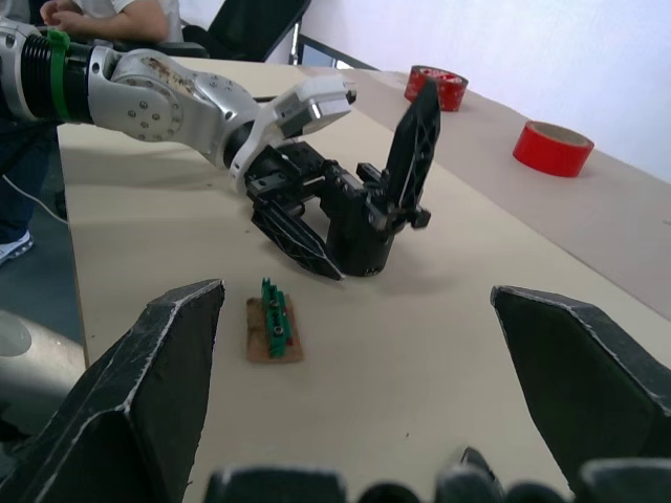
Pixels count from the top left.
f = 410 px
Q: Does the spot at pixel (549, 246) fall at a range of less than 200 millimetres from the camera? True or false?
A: False
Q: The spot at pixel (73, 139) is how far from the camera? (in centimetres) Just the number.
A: 38.0
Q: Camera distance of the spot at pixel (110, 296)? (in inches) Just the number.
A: 9.3
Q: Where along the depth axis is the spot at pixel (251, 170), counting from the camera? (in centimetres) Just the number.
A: 29.8
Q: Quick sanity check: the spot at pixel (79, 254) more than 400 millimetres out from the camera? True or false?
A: False
